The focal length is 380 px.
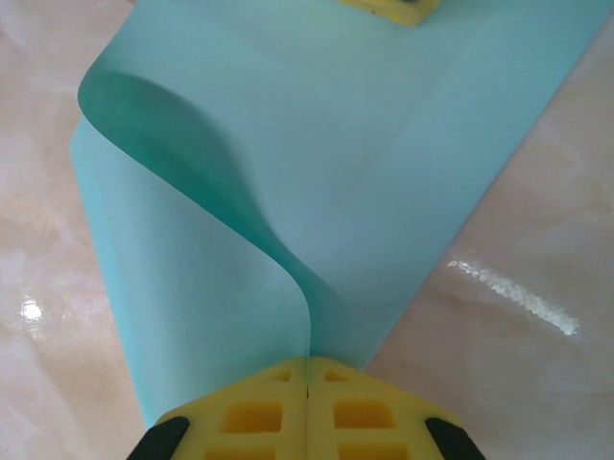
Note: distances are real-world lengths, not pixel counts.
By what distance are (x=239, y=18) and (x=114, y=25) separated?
0.03 metres

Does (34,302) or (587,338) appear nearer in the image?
(587,338)

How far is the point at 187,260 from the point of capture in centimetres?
9.8

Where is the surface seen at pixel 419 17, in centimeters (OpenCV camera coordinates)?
(2.4, -4.7, 8.0)

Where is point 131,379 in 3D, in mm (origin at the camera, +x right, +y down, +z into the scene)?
(-50, 41, 106)

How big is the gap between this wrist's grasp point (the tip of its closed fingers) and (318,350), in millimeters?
7

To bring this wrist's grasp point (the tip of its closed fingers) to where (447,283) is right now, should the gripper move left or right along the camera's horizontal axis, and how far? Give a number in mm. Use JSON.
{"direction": "right", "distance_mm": 33}

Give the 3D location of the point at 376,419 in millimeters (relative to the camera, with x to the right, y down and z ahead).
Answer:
(13, 35, 71)

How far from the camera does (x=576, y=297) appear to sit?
3.34 inches

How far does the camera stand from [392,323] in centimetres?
9.2

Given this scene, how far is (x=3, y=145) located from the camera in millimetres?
105

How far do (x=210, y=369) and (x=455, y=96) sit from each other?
0.297ft

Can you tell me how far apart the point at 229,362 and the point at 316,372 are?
0.095 ft

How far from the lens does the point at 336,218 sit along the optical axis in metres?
0.09

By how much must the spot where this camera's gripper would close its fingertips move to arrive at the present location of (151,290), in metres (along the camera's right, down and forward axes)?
(-0.042, -0.020, 0.007)

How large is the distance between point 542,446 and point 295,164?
9.0 centimetres

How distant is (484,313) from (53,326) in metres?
0.12

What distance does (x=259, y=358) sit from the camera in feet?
0.32

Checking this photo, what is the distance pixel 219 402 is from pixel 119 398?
57mm

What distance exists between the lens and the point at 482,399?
0.09m

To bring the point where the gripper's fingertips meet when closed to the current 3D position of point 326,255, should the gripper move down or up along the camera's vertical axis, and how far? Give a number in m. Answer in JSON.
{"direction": "up", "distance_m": 0.030}

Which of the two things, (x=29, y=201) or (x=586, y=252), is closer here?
(x=586, y=252)

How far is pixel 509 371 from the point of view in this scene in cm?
8.9

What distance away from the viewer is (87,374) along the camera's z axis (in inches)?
4.28
